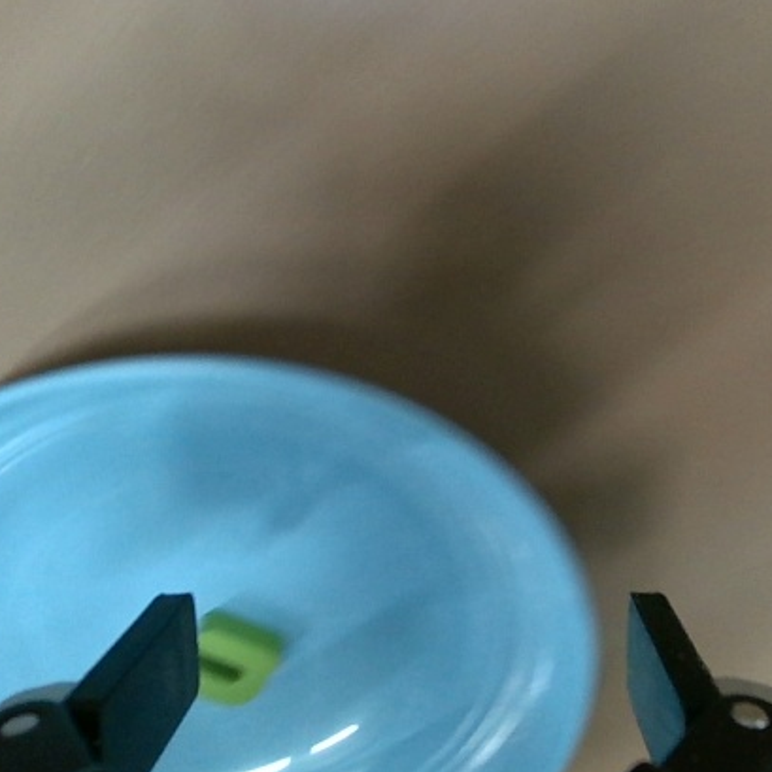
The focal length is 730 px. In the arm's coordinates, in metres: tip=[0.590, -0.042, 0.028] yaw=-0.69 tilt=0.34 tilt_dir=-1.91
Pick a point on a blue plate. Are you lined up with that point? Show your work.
Blue plate: pixel (474, 514)
Going straight down, the gripper lands at: (407, 533)
Offset right in the picture ≈ 0.017 m
Offset up in the picture ≈ 0.006 m
Picture right, in the arm's axes = (cos(yaw), sin(yaw)) = (cos(-0.69), sin(-0.69)) = (0.771, -0.637)
Picture up, in the arm's axes = (-sin(yaw), cos(yaw)) = (0.637, 0.771)
Move = offset right × picture right + offset up × picture up = 0.017 × (0.771, -0.637) + 0.006 × (0.637, 0.771) = (0.017, -0.006) m
New position = tip + move = (0.590, -0.042) + (0.017, -0.006) = (0.607, -0.048) m
Length of the move = √(0.017² + (-0.006)²) = 0.018 m
Lined up (within 0.02 m)? 0.018 < 0.02, so yes
